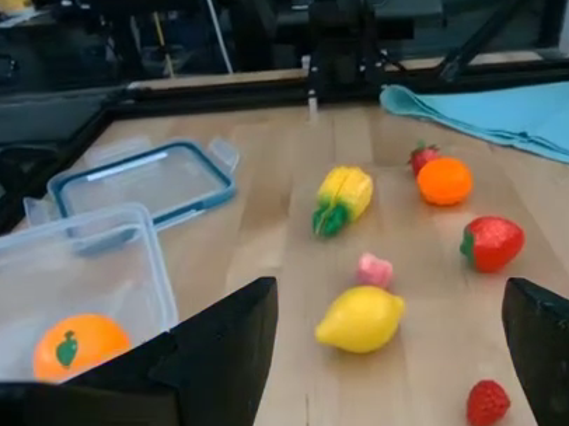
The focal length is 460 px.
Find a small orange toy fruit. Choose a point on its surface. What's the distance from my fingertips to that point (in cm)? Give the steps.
Where the fingertips would meet: at (394, 298), depth ≈ 11.0 cm
Small orange toy fruit: at (446, 177), depth ≈ 43.8 cm
Forward = object depth - fingertip depth = 43.8 - 11.0 = 32.8 cm
Right of the fingertips ≈ 8.1 cm
Down from the fingertips ≈ -6.0 cm
Total distance = sqrt(forward^2 + right^2 + down^2) = sqrt(32.8^2 + 8.1^2 + (-6.0)^2) = 34.3 cm
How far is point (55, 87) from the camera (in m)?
3.270
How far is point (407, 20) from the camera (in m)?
0.920
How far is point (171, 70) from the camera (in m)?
2.427
